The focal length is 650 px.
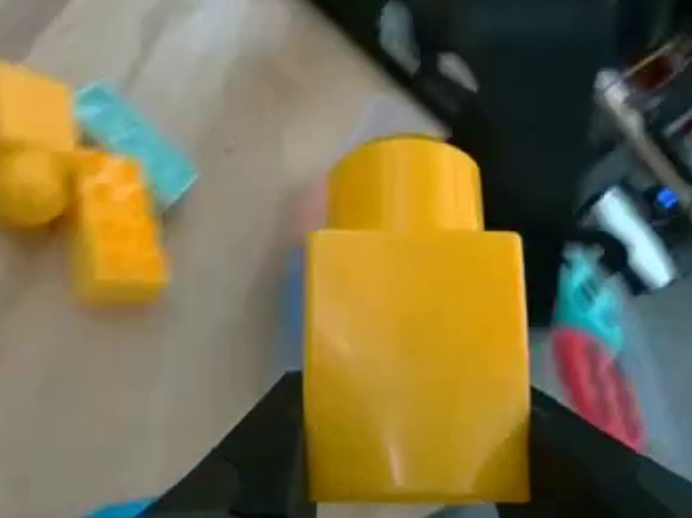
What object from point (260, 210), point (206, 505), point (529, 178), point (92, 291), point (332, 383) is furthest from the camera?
point (260, 210)

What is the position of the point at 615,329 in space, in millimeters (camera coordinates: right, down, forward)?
(184, 49, 436)

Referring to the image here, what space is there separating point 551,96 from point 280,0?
1.464 ft

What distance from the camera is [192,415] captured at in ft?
0.854

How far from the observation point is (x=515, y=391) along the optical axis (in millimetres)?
86

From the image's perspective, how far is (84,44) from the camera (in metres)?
0.331

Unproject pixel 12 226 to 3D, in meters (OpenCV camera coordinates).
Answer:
(-0.127, -0.012, 0.247)

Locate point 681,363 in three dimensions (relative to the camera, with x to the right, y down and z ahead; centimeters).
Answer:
(196.0, 61.6, 370.4)

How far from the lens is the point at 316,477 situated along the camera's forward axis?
69 mm

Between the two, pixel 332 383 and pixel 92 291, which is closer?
pixel 332 383

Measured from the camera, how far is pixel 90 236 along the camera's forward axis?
24.6 centimetres

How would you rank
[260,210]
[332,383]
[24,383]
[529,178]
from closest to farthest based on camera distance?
[332,383]
[529,178]
[24,383]
[260,210]

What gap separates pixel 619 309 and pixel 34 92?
407 mm

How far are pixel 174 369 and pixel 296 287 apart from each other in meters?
0.094

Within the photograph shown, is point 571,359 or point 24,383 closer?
point 24,383

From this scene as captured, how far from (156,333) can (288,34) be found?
0.308 metres

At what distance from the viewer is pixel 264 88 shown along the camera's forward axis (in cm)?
43.5

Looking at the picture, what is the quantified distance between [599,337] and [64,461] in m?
0.325

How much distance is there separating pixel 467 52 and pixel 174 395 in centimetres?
18.9

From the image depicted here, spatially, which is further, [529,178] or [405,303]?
[529,178]

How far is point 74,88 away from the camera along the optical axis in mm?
310

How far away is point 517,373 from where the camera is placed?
0.086 metres

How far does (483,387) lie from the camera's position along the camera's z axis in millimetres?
85
